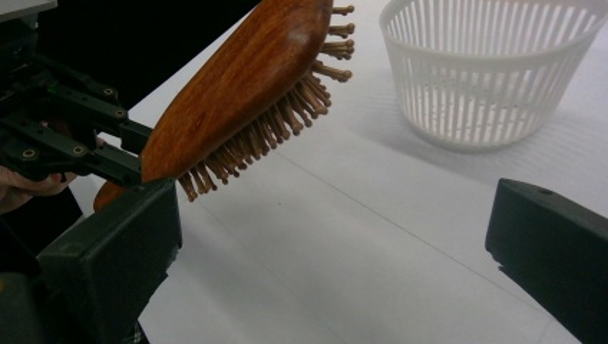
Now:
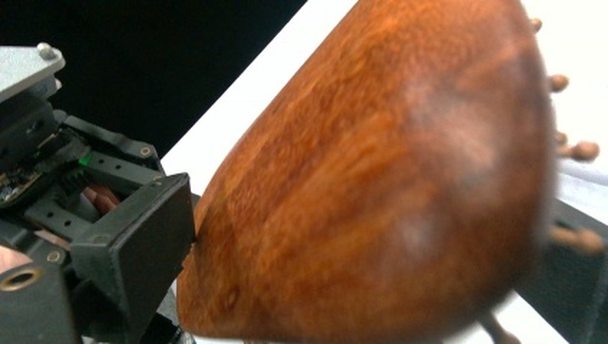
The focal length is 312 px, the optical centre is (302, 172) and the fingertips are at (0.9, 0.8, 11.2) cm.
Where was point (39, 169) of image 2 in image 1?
[15, 88]
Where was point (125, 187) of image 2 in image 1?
[88, 117]
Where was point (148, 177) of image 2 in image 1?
[110, 109]
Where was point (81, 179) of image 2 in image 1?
[46, 107]
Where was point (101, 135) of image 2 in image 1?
[69, 73]
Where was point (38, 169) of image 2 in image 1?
[13, 87]
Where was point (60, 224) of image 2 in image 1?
[34, 131]
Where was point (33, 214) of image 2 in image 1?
[8, 122]
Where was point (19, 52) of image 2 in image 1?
out of view
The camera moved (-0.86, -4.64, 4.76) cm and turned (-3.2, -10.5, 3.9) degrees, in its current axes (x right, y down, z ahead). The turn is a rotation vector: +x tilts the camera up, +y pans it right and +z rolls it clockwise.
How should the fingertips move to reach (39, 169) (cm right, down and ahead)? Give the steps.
In image 1: (15, 88)
Lens distortion: small
Corrected for the turn = (15, 88) rotated by (3.2, 10.5, -3.9) degrees = (99, 97)
Shift in y = 97 - 169 = -72 px
Pixels from centre = 97 - 172 = -75 px
Depth = (focal length * move down - pixels from centre * move ahead) / shift = (312 * (-4.64) - (-75) * 4.76) / (-72) = (-1447.68 - (-357)) / (-72) = -1090.68 / (-72) = 15.1 cm
Right of the camera: about -12.9 cm
Down from the camera: about -0.1 cm
From the fingertips = (right, down, depth) - fingertips = (-12.9, -0.1, 15.1) - (0.9, 0.8, 11.2) = (-13.8, -0.9, 3.9) cm
Would closing now pinch that exact spot? no
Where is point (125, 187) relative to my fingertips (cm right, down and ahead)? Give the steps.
In image 1: (88, 117)
Lens distortion: small
Corrected for the turn = (88, 117) rotated by (3.2, 10.5, -3.9) degrees = (158, 117)
Shift in y = 117 - 187 = -70 px
Pixels from centre = 117 - 172 = -55 px
Depth = (focal length * move down - pixels from centre * move ahead) / shift = (312 * (-4.64) - (-55) * 4.76) / (-70) = (-1447.68 - (-261.8)) / (-70) = -1185.88 / (-70) = 16.9 cm
Right of the camera = (x - centre x) * depth / focal length = (125 - 302) * 16.9 / 312 = -9.6 cm
Down from the camera = (y - centre y) * depth / focal length = (187 - 172) * 16.9 / 312 = 0.8 cm
From the fingertips = (right, down, depth) - fingertips = (-9.6, 0.8, 16.9) - (0.9, 0.8, 11.2) = (-10.5, 0.0, 5.7) cm
Would closing now pinch that exact spot? no
